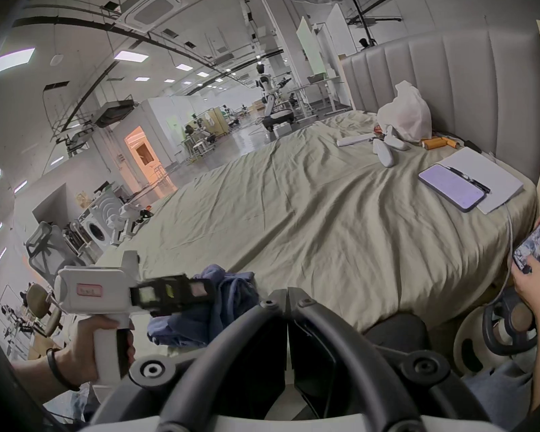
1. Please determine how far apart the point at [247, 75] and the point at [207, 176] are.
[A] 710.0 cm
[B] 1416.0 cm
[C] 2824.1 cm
[A] 710.0 cm
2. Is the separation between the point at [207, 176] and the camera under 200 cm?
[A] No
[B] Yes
[B] Yes
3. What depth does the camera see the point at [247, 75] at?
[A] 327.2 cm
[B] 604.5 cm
[B] 604.5 cm
